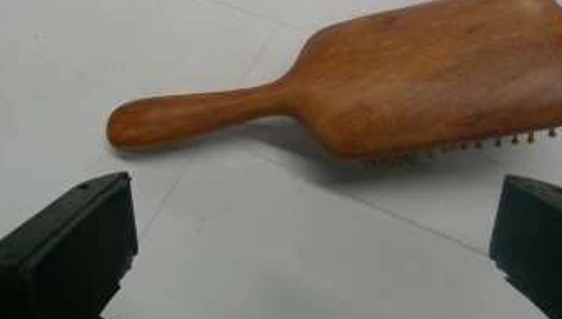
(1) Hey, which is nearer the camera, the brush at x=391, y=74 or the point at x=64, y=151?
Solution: brush at x=391, y=74
